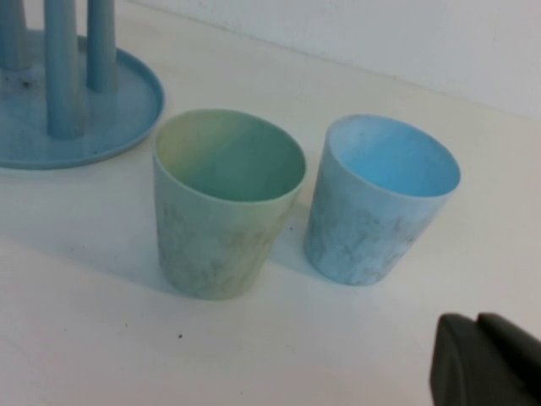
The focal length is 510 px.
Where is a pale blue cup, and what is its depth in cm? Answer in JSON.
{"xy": [380, 199], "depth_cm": 26.2}
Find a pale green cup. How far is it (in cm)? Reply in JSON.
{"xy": [226, 203], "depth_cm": 22.7}
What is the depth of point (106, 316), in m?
0.27
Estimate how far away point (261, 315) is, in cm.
29.4
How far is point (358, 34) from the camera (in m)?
0.54
